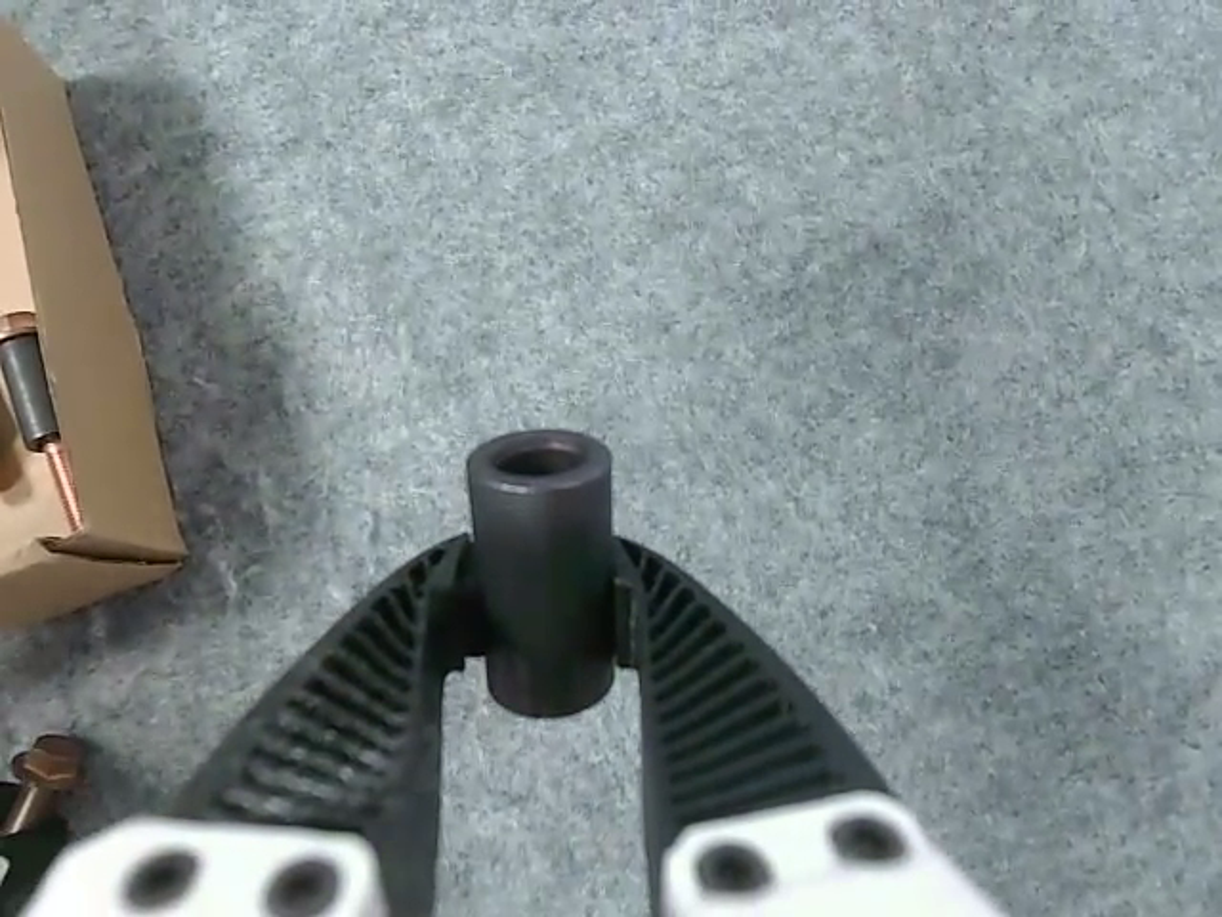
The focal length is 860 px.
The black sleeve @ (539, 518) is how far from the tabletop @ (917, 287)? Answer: Roughly 200mm
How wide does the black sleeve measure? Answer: Roughly 19mm
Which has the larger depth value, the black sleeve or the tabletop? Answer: The tabletop
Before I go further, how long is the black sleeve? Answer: Roughly 43mm
